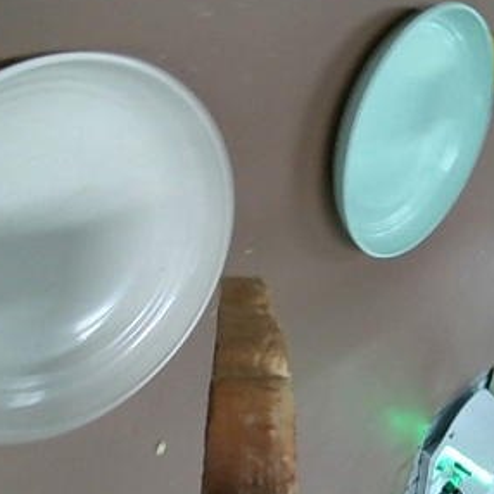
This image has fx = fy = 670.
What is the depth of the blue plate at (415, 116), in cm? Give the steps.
Real size: about 19.7 cm
Edge pixels: (371, 255), (454, 4)
Apparent size = sqrt((454 - 371)^2 + (255 - 4)^2) = 264 px
Distance = focal length * real size / apparent size = 670 * 19.7 / 264 = 50.0 cm
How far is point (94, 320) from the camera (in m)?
0.379
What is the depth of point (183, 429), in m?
0.499
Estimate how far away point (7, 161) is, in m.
0.301
